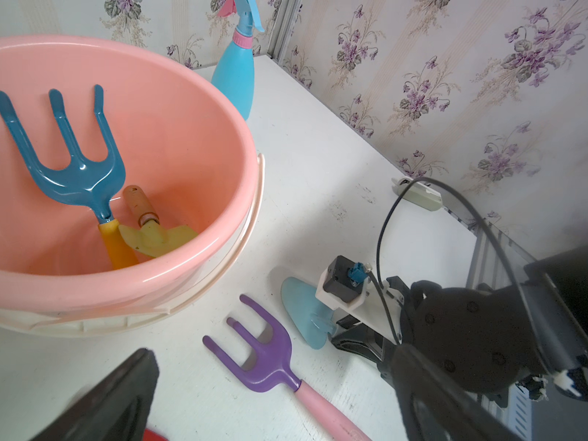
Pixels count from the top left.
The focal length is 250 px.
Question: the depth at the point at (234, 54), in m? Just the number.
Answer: 0.39

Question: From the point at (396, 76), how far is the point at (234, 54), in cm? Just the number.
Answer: 44

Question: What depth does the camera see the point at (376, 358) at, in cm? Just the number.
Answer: 29

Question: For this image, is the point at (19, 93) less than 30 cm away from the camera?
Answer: yes

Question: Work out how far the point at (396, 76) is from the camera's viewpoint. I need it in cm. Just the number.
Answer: 64

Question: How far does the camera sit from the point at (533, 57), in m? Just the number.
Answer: 0.51

